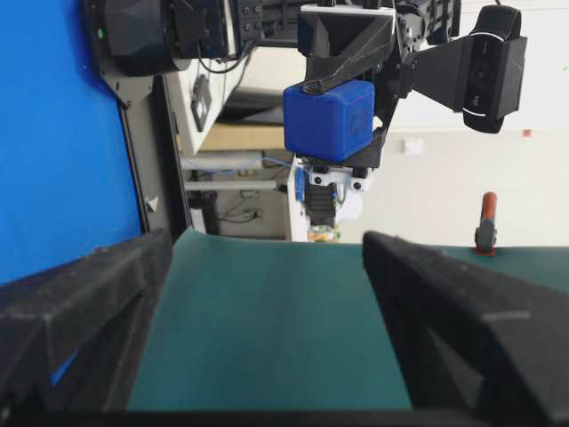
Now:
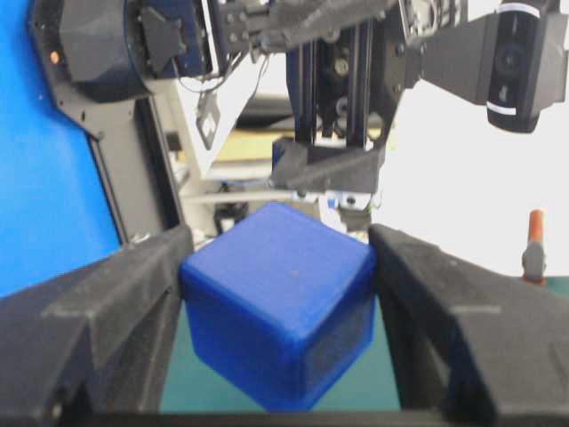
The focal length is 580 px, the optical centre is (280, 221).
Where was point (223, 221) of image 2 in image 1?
[192, 211]
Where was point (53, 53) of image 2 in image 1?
[99, 30]
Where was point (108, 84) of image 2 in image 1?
[141, 60]
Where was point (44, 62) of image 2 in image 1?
[93, 36]
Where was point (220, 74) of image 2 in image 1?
[236, 57]
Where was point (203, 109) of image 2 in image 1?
[197, 94]
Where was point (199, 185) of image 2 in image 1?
hidden
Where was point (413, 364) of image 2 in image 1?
on the gripper
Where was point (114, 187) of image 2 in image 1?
[135, 151]
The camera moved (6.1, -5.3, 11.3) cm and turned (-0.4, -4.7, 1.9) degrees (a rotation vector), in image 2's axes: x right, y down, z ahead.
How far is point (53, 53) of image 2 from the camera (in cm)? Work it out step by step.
Match in image 1: (99, 30)
Lens distortion: small
With the camera's turn undone = (99, 30) rotated by (0.4, 4.7, -1.9) degrees = (144, 35)
Disparity in x = 144 - 53 = 91 px
Pixels from centre = 144 - 280 = -136 px
Depth = (focal length * move right - pixels from centre * move ahead) / disparity = (580 * 6.1 - (-136) * 11.3) / 91 = (3538 - (-1536.8)) / 91 = 5074.8 / 91 = 55.8 cm
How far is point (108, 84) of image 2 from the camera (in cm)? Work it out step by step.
Match in image 1: (141, 60)
Lens distortion: small
With the camera's turn undone = (141, 60) rotated by (0.4, 4.7, -1.9) degrees = (185, 62)
Disparity in x = 185 - 108 = 77 px
Pixels from centre = 185 - 280 = -95 px
Depth = (focal length * move right - pixels from centre * move ahead) / disparity = (580 * 6.1 - (-95) * 11.3) / 77 = (3538 - (-1073.5)) / 77 = 4611.5 / 77 = 59.9 cm
